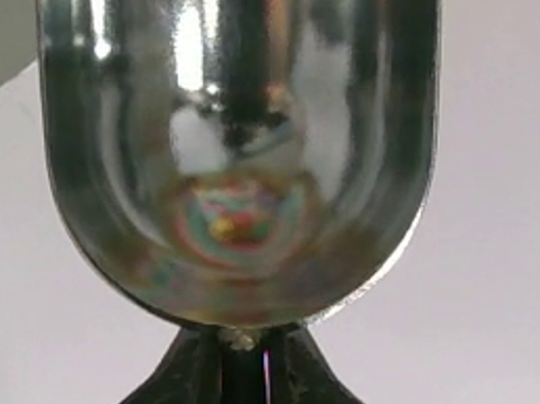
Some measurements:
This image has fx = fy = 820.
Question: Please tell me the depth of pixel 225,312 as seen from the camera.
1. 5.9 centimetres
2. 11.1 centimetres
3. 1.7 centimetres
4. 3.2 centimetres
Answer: 2

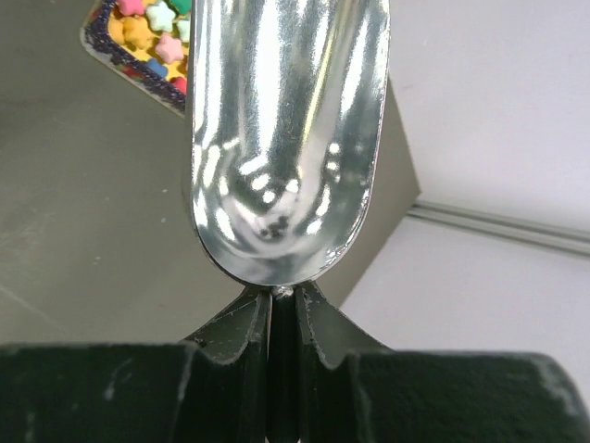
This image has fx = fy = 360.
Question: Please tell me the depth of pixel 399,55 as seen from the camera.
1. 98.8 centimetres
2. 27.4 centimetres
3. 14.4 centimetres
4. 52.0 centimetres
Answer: 4

